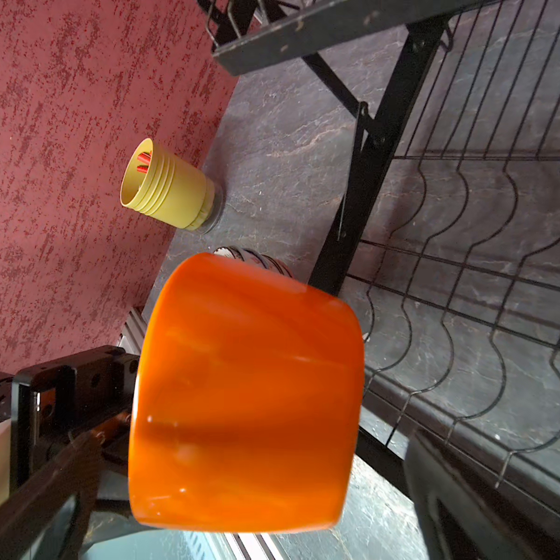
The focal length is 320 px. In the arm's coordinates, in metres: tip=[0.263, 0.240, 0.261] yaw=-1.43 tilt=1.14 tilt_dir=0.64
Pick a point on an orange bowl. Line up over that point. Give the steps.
Orange bowl: at (246, 407)
Where the gripper would land: (279, 450)
Gap right in the image ~ -0.004 m
Gap up in the image ~ 0.013 m
Image right, in the arm's axes = (cos(yaw), sin(yaw)) = (cos(-1.43), sin(-1.43)) = (0.140, -0.990)
Image up, in the arm's axes = (-sin(yaw), cos(yaw)) = (0.990, 0.140)
Move = gap right * image right + gap up * image up = -0.004 * (0.140, -0.990) + 0.013 * (0.990, 0.140) = (0.012, 0.006) m
New position = tip + move = (0.263, 0.240) + (0.012, 0.006) = (0.275, 0.246) m
Length of the move = sqrt(0.012**2 + 0.006**2) = 0.013 m
Already lined up (within 0.02 m)? 0.013 < 0.02, so yes
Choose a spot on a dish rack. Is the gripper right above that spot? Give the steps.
Dish rack: at (510, 257)
Where the gripper would land: (279, 450)
Gap right in the image ~ 0.065 m
Gap up in the image ~ 0.120 m
Image right, in the arm's axes = (cos(yaw), sin(yaw)) = (cos(-1.43), sin(-1.43)) = (0.140, -0.990)
Image up, in the arm's axes = (-sin(yaw), cos(yaw)) = (0.990, 0.140)
Move = gap right * image right + gap up * image up = 0.065 * (0.140, -0.990) + 0.120 * (0.990, 0.140) = (0.128, -0.048) m
New position = tip + move = (0.263, 0.240) + (0.128, -0.048) = (0.391, 0.192) m
Length of the move = sqrt(0.128**2 + (-0.048)**2) = 0.137 m
Lined up (within 0.02 m)? 0.137 >= 0.02, so no
